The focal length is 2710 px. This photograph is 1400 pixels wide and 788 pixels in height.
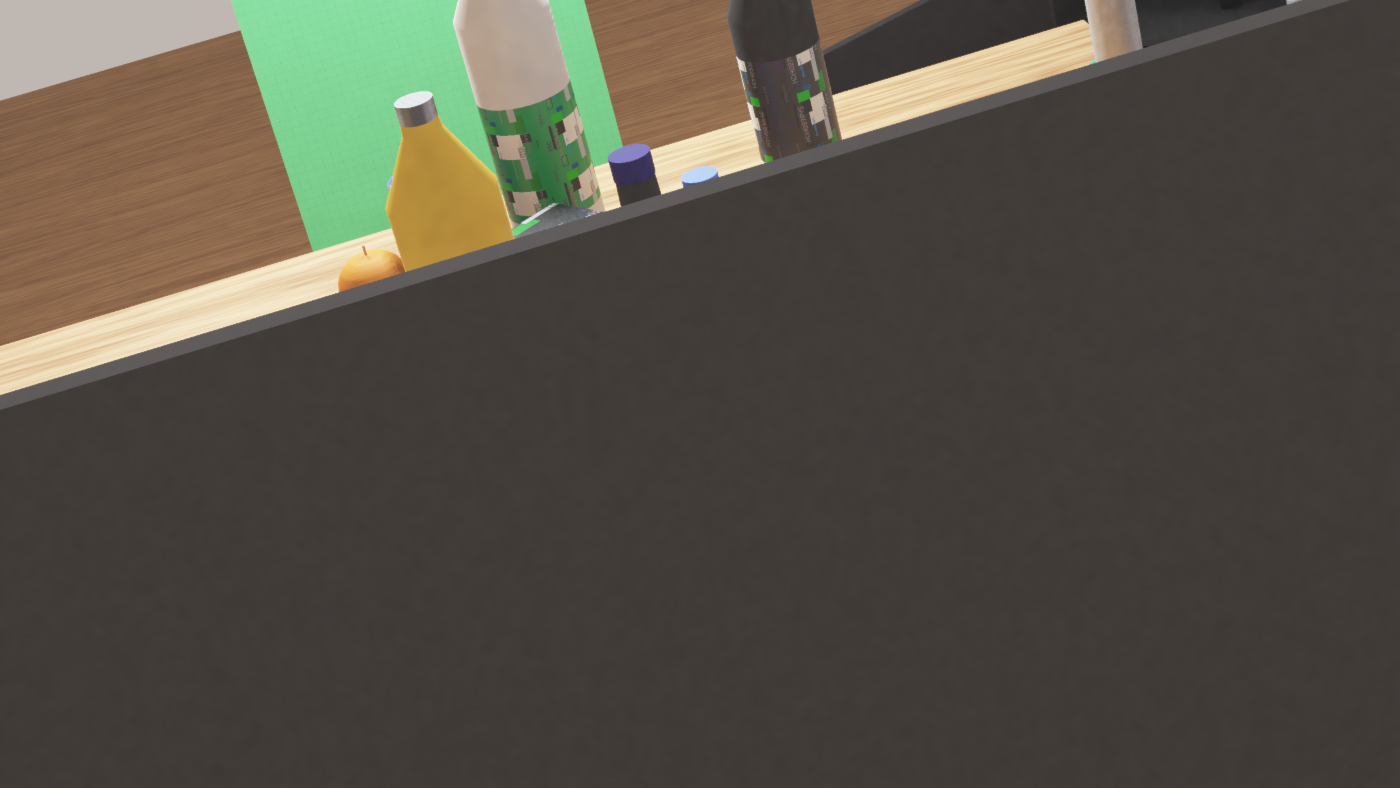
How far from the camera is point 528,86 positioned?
241.1cm

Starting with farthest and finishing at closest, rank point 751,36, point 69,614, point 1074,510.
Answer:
1. point 751,36
2. point 1074,510
3. point 69,614

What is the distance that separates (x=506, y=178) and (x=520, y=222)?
4.5 centimetres

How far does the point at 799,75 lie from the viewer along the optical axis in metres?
2.397

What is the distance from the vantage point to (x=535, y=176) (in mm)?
2449

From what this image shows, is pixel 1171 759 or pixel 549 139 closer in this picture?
pixel 1171 759

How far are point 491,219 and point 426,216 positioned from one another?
0.168ft

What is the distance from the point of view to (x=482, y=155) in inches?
134.24

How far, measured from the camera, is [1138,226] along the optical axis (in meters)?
1.526

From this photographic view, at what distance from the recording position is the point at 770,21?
7.779ft

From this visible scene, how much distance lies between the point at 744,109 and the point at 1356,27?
380.4 cm

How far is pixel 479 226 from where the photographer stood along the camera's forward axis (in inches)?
80.26

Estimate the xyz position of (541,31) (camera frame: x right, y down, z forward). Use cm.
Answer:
(-14.1, -32.2, 240.3)

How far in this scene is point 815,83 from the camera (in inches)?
94.84

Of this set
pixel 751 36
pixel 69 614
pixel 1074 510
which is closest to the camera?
pixel 69 614

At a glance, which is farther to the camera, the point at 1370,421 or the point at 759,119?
the point at 759,119

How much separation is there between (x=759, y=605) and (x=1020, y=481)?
16.8cm

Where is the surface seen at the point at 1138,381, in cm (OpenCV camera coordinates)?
(25.4, -0.7, 156.8)

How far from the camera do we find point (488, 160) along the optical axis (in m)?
3.414

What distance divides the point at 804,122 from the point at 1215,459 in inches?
34.95

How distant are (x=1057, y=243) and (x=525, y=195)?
1012 mm

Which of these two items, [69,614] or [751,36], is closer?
[69,614]

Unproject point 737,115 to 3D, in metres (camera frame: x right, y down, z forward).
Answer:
(0.073, -0.541, 5.262)
